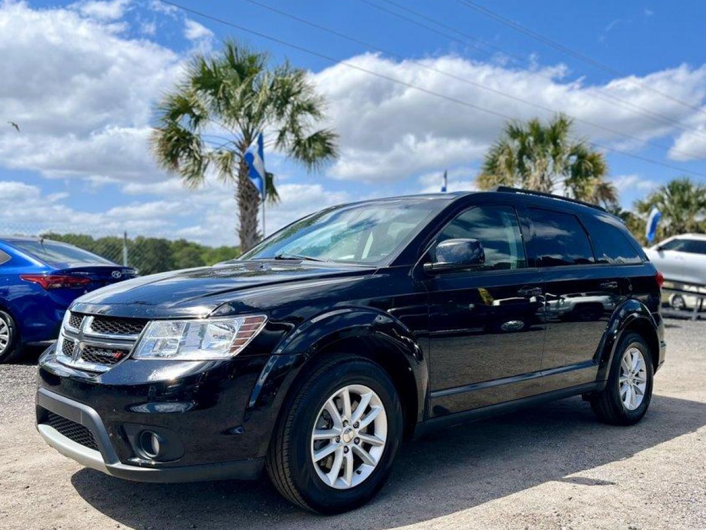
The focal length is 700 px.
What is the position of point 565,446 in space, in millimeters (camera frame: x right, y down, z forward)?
(1506, 1286, 4910)

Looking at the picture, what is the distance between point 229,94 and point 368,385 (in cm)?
1335

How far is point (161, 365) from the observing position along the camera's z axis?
3192mm

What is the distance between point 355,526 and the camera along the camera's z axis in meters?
3.39

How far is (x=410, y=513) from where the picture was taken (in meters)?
3.56

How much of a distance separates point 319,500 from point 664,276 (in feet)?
57.6

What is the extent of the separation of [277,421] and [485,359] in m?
1.55

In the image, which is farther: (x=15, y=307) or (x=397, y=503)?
(x=15, y=307)

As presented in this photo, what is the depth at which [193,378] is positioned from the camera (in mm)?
3125

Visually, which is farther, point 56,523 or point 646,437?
point 646,437

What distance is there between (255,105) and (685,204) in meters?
25.0

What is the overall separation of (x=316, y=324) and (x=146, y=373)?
2.68 feet

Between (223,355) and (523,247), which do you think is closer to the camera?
(223,355)

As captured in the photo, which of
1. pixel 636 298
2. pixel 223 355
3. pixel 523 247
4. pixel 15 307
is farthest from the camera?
pixel 15 307

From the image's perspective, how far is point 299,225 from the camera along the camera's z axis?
5.07 m

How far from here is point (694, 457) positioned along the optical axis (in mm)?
4662

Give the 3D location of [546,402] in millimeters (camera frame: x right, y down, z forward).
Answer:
(1365, 967, 4896)

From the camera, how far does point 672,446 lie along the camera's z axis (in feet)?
16.2

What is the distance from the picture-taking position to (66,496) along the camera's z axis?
12.6 feet

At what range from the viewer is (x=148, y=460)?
3.20 meters

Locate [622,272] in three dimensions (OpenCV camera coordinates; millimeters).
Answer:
(2170, 61, 5587)

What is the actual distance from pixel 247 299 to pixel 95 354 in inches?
33.0

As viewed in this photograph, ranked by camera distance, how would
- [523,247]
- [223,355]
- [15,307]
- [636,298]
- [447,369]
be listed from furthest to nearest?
[15,307], [636,298], [523,247], [447,369], [223,355]
